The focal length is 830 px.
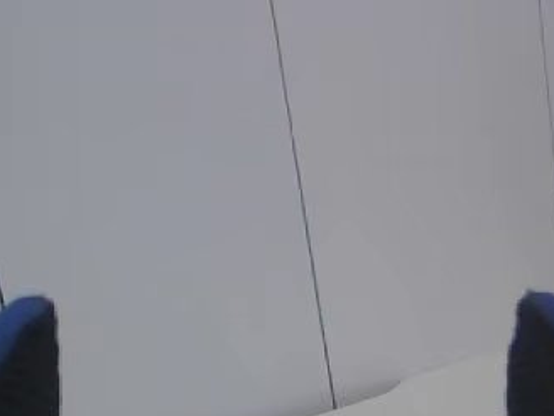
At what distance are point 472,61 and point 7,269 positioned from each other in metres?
0.677

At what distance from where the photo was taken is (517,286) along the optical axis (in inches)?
49.77

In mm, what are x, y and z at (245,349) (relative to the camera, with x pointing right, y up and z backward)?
(-42, -190, -1146)

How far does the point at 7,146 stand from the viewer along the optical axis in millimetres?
979

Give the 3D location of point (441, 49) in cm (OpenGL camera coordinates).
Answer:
(22.8, 21.8, -113.7)

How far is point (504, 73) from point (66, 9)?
612 millimetres

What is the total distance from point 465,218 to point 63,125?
58.3 cm

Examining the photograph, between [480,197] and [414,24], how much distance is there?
0.273 m

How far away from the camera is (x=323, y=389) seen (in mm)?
1199

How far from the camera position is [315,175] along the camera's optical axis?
1.120 metres

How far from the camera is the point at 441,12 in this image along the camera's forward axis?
1.125 m

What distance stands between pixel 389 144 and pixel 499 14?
0.241 metres

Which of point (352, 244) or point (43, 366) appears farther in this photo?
point (352, 244)

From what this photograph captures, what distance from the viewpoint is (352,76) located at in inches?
43.49

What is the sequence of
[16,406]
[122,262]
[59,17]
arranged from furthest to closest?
[122,262], [59,17], [16,406]

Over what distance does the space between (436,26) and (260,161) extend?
1.009 ft

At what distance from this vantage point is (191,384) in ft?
3.711

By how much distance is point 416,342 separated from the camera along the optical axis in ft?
4.035

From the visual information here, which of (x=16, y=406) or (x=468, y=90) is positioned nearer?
(x=16, y=406)

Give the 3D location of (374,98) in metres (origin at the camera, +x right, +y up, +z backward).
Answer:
(0.132, 0.148, -1.122)

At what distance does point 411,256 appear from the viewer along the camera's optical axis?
1.195m

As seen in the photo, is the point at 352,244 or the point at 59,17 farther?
the point at 352,244

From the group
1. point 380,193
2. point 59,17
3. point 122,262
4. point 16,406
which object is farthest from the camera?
point 380,193
